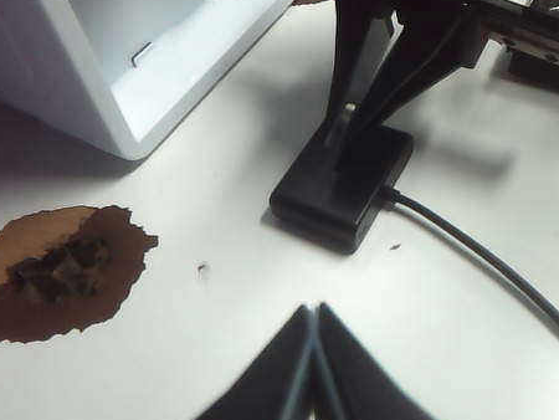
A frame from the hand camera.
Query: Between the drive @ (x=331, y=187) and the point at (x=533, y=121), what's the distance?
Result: 0.13 m
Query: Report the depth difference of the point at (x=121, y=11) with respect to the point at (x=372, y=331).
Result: 0.09 m
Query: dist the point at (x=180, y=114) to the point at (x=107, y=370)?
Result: 0.16 m
